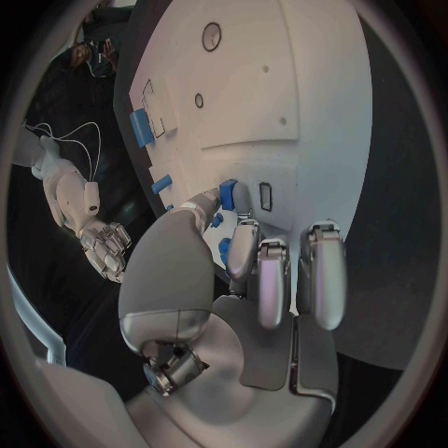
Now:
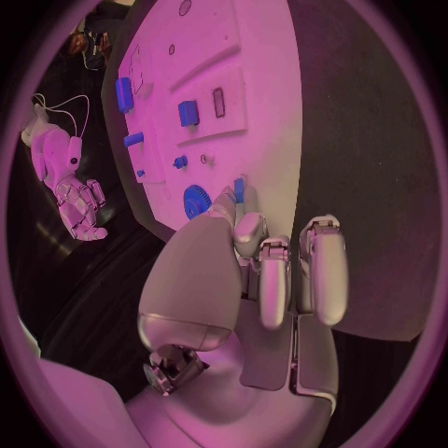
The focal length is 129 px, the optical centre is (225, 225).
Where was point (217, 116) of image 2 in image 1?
[263, 208]
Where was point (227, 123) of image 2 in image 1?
[272, 219]
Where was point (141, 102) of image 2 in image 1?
[163, 141]
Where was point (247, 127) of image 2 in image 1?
[292, 226]
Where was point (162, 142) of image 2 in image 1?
[194, 192]
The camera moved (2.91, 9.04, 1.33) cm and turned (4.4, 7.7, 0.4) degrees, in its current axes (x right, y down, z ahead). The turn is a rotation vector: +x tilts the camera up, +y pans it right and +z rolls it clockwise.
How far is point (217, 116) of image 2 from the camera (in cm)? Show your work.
Match in image 1: (263, 208)
Lens distortion: too large to triangulate
Estimated depth ≈ 12.0 cm
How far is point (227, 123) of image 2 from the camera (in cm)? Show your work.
Match in image 1: (272, 219)
Lens distortion: too large to triangulate
Estimated depth ≈ 11.9 cm
